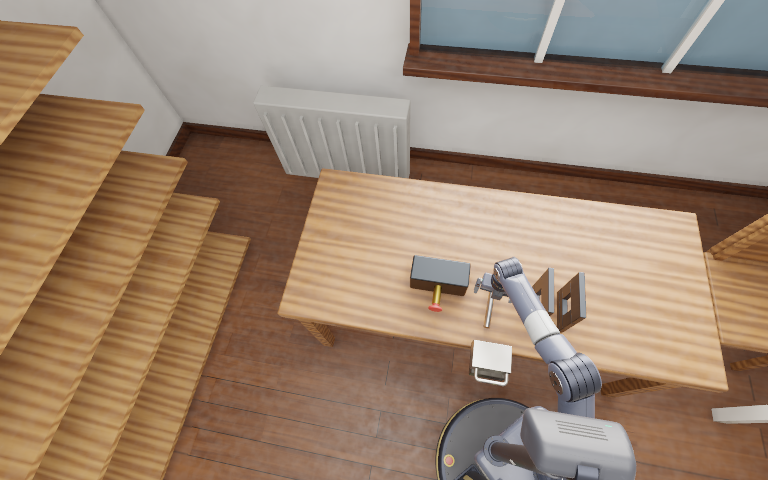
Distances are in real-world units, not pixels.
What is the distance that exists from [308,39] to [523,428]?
209.6cm

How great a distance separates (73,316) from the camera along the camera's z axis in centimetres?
147.7

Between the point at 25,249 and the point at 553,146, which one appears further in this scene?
the point at 553,146

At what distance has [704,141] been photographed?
2.23 m

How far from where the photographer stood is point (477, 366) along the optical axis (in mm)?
1312

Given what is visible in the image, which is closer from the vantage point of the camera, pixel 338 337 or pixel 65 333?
pixel 65 333

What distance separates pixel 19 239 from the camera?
1.25 m

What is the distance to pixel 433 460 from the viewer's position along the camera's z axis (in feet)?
6.46

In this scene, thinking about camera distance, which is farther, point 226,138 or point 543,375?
point 226,138

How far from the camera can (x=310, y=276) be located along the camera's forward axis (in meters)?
1.60

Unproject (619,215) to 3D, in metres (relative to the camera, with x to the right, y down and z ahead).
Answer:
(1.003, -0.104, 1.654)

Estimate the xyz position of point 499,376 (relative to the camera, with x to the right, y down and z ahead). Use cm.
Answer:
(40.0, 47.3, 134.6)

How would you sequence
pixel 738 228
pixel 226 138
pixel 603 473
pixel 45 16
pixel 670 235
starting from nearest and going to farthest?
pixel 603 473, pixel 670 235, pixel 45 16, pixel 738 228, pixel 226 138

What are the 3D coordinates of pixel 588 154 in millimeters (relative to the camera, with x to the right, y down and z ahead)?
(1310, -548, 2488)

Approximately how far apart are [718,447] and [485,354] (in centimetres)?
158.2

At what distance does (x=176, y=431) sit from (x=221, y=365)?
1.237ft

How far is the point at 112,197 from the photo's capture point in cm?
171.1

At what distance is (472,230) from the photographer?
1659 mm

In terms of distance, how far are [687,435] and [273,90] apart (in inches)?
110.65

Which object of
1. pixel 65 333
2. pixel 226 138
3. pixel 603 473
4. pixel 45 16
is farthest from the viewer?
pixel 226 138

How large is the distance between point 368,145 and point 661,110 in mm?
1601

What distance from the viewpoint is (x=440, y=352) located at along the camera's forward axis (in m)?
2.20

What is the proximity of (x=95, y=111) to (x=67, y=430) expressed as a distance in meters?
1.32
